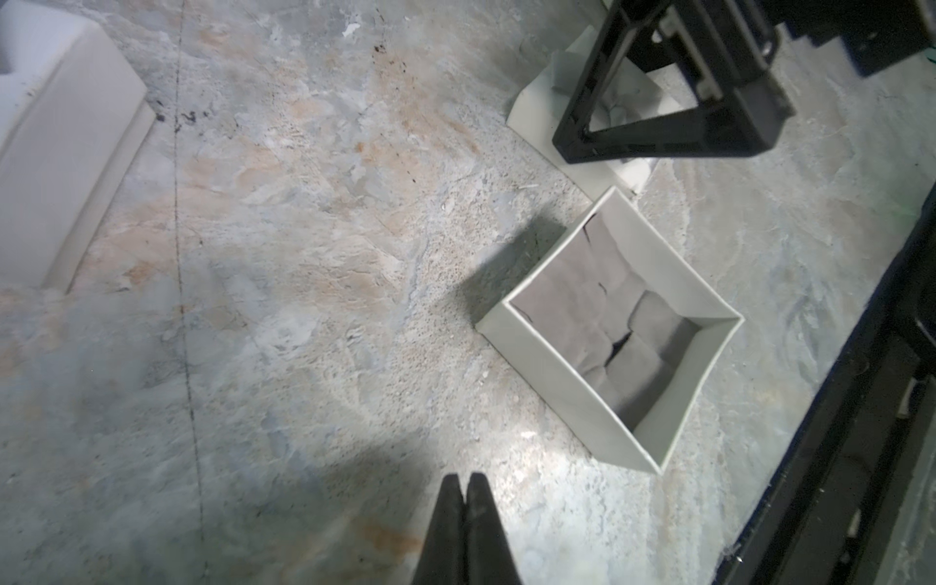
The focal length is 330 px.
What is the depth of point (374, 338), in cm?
12.6
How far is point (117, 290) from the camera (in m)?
0.110
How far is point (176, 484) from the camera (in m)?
0.100
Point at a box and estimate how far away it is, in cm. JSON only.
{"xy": [641, 449], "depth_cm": 10.3}
